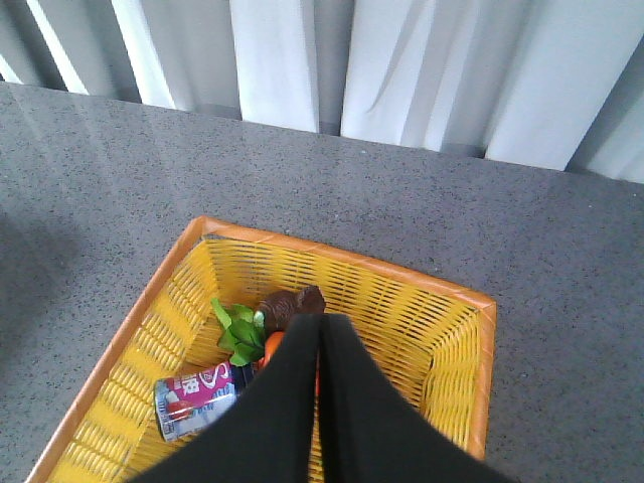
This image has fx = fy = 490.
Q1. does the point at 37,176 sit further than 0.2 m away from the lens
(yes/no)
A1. Yes.

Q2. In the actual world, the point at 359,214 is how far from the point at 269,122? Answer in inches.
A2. Approximately 7.2 in.

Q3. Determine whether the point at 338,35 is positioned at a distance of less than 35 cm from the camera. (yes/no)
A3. No.

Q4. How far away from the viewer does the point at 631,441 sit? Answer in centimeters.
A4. Approximately 42.8 cm.

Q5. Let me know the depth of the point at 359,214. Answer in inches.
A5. Approximately 21.9 in.

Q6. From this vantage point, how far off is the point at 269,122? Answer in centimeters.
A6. Approximately 63.8 cm.

